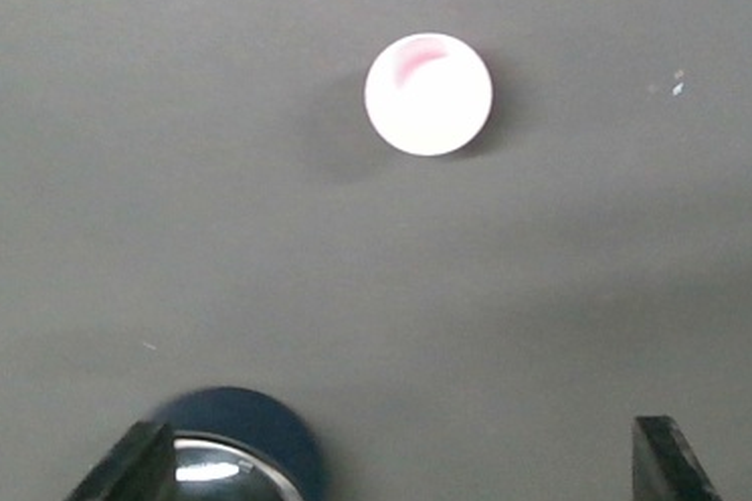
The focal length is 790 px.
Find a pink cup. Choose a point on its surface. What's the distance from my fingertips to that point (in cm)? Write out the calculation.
Where the fingertips would meet: pixel (408, 470), depth ≈ 16.4 cm
Pink cup: pixel (427, 95), depth ≈ 52.8 cm
Ahead = object depth − fingertip depth = 52.8 − 16.4 = 36.4 cm
Right of the fingertips ≈ -1.0 cm
Down from the fingertips ≈ -11.5 cm
Straight-line distance = √(ahead² + right² + down²) = √(36.4² + (-1.0)² + (-11.5)²) = 38.2 cm
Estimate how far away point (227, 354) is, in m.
0.61
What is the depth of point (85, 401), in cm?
61.3
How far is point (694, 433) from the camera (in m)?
0.62
